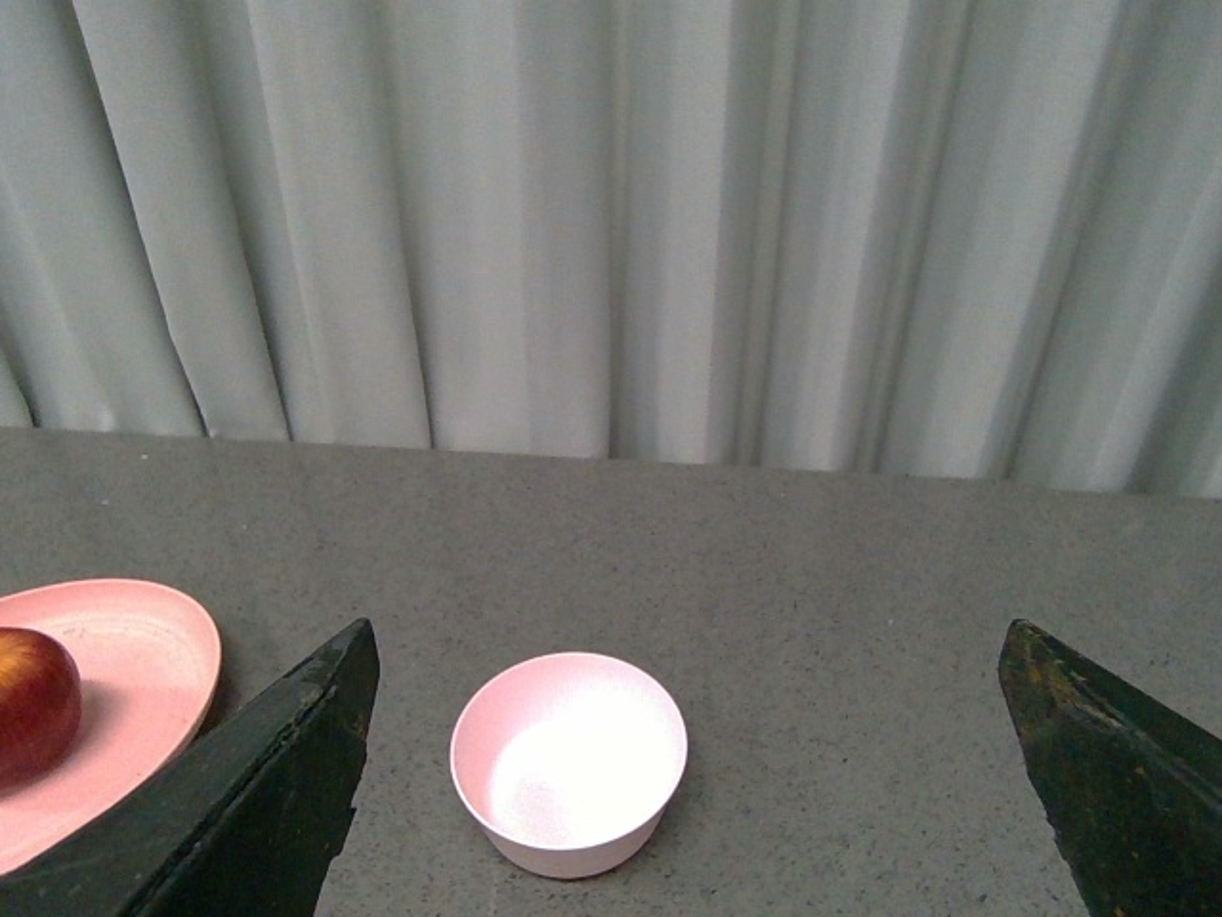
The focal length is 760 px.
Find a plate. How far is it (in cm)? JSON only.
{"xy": [142, 640], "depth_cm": 49.5}
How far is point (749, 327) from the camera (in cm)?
67.8
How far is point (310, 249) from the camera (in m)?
0.617
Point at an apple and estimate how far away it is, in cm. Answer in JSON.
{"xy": [41, 679], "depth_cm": 39.2}
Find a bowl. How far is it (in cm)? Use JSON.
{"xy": [569, 744], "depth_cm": 43.2}
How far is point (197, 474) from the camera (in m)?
0.682
